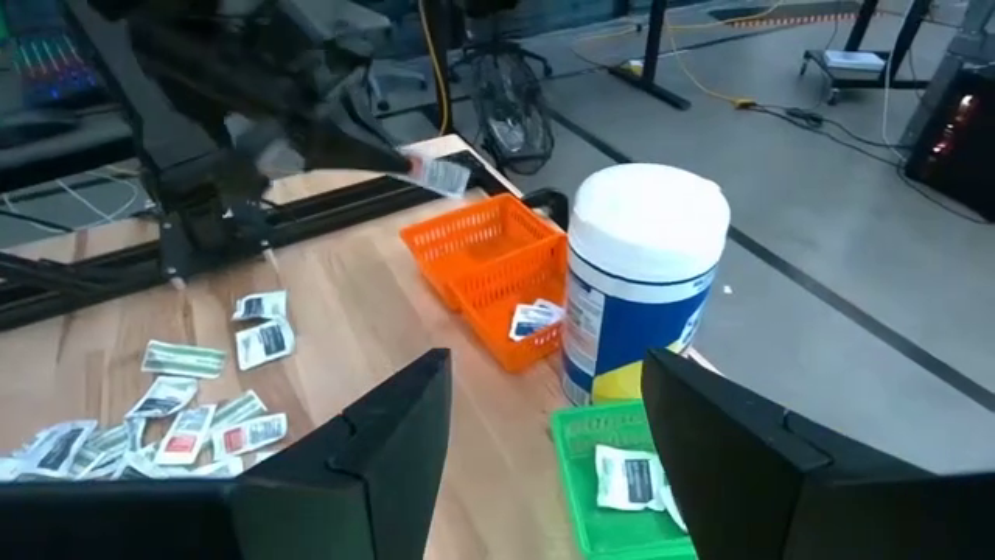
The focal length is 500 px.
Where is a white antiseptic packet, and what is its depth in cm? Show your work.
Location: (630, 469)
Endpoints: (630, 451), (630, 509)
Size in pixels = 509 - 451 = 58 px
Physical size ≈ 4.4 cm
Depth = focal length * physical size / size in pixels = 500 * 4.4 / 58 = 37.9 cm
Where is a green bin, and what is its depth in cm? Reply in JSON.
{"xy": [619, 535], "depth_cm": 37.8}
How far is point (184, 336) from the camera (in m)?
0.544
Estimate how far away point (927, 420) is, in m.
1.387
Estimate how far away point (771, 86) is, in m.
3.119
